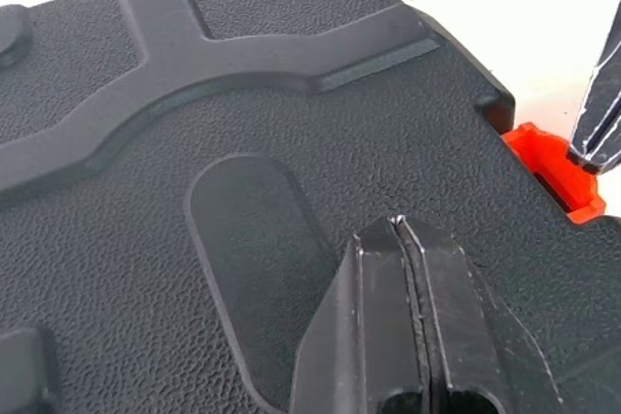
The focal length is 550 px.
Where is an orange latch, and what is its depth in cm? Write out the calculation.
Position in the image: (555, 165)
Opposite edges: (521, 124), (599, 216)
Apparent span = sqrt((599 - 521)^2 + (216 - 124)^2) = 121 px
Physical span ≈ 2.7 cm
Depth = focal length * physical span / apparent span = 550 * 2.7 / 121 = 12.3 cm
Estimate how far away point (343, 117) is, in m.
0.129
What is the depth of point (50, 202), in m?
0.117
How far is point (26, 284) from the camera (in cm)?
10.6
